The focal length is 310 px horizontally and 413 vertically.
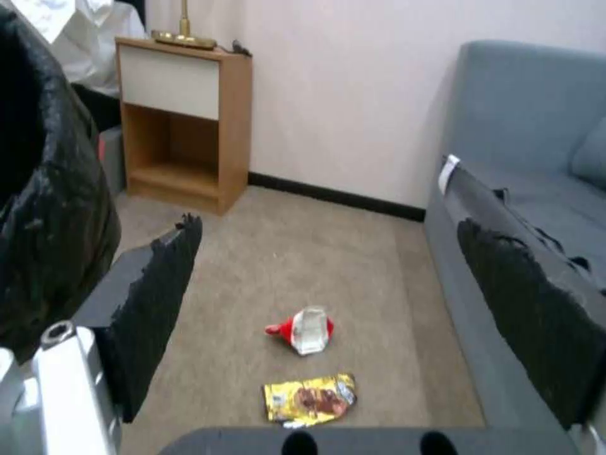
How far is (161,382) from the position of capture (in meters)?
0.61

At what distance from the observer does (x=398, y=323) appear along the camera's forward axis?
84.7 cm

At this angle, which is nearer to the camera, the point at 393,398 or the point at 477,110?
the point at 393,398

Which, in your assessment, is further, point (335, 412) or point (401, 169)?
point (401, 169)

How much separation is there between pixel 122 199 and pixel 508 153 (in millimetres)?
1430

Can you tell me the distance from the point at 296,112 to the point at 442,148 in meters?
0.62

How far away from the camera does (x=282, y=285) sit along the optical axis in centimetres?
90.5

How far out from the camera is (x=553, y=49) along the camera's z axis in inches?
40.07

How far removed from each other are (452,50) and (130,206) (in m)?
1.30

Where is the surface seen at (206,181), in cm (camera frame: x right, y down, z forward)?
(-39.4, -14.3, 124.8)

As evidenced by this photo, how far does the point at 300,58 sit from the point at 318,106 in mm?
166

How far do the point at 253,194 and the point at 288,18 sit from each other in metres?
0.57

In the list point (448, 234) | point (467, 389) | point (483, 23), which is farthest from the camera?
point (483, 23)

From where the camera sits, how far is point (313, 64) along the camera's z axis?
1.29 meters

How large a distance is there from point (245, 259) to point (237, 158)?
16.83 inches

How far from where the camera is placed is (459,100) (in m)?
1.12

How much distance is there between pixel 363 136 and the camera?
133.9cm

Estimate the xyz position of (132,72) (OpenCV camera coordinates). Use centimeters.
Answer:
(-60.4, -40.9, 107.7)

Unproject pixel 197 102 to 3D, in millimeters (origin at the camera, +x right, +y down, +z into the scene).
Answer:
(-373, -330, 1074)

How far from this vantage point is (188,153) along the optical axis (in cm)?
143.2

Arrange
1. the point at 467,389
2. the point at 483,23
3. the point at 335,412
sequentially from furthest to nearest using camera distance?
the point at 483,23 > the point at 467,389 > the point at 335,412

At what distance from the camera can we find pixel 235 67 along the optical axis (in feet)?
3.79

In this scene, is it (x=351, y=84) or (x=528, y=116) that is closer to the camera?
(x=528, y=116)
